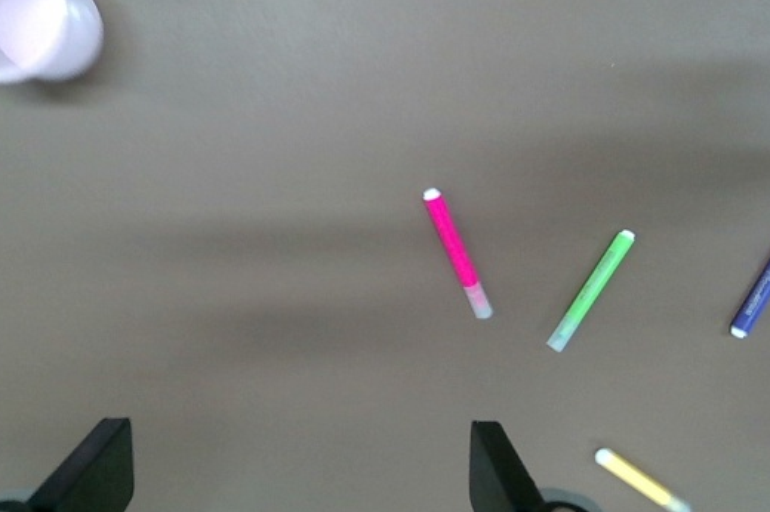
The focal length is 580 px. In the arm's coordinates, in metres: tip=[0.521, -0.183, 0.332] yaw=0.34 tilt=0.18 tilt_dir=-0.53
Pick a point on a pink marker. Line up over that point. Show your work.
Pink marker: pixel (434, 201)
Spot straight below the gripper: (280, 202)
Error right in the image: about 0.127 m
Error up in the image: about 0.001 m
Image right, in the arm's axes = (cos(yaw), sin(yaw)) = (cos(0.34), sin(0.34)) = (0.943, 0.333)
Image up, in the arm's axes = (-sin(yaw), cos(yaw)) = (-0.333, 0.943)
Move = error right * image right + error up * image up = 0.127 * (0.943, 0.333) + 0.001 * (-0.333, 0.943) = (0.119, 0.043) m
Goal = tip + move = (0.521, -0.183) + (0.119, 0.043) = (0.640, -0.140) m
Length of the move = sqrt(0.119^2 + 0.043^2) = 0.127 m
Lined up before the move (within 0.02 m)? 0.127 >= 0.02, so no
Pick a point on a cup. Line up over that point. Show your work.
Cup: pixel (6, 18)
Spot straight below the gripper: (280, 202)
Error right in the image: about -0.198 m
Error up in the image: about 0.151 m
Image right, in the arm's axes = (cos(yaw), sin(yaw)) = (cos(0.34), sin(0.34)) = (0.943, 0.333)
Image up, in the arm's axes = (-sin(yaw), cos(yaw)) = (-0.333, 0.943)
Move = error right * image right + error up * image up = -0.198 * (0.943, 0.333) + 0.151 * (-0.333, 0.943) = (-0.237, 0.076) m
Goal = tip + move = (0.521, -0.183) + (-0.237, 0.076) = (0.284, -0.107) m
Length of the move = sqrt((-0.237)^2 + 0.076^2) = 0.249 m
Lined up before the move (within 0.02 m)? 0.249 >= 0.02, so no
